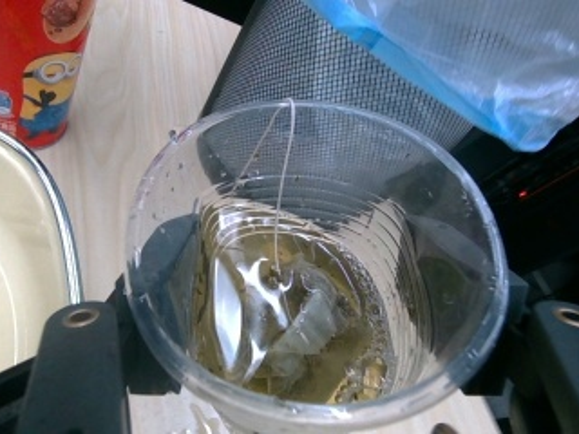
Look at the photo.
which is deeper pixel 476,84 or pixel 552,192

Pixel 552,192

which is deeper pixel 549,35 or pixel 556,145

Pixel 556,145

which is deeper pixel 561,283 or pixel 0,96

Pixel 561,283

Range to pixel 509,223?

About 6.6 feet

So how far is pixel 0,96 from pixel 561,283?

About 7.6 feet

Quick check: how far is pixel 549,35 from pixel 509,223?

About 6.7 feet

